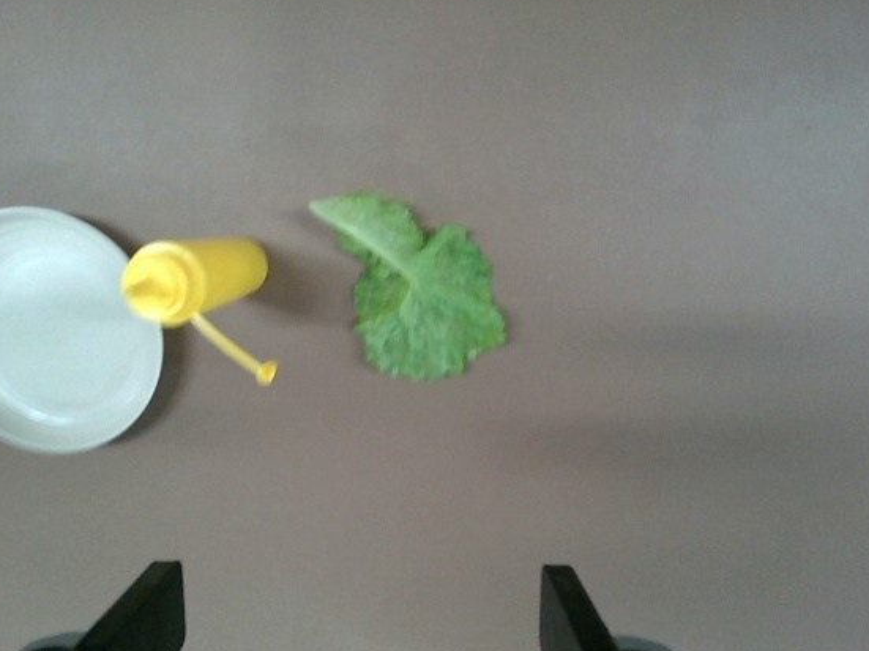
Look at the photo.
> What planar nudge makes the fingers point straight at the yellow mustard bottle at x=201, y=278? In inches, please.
left: 4.2in, up: 3.3in
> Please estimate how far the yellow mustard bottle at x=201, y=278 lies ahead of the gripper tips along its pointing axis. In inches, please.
7.8in
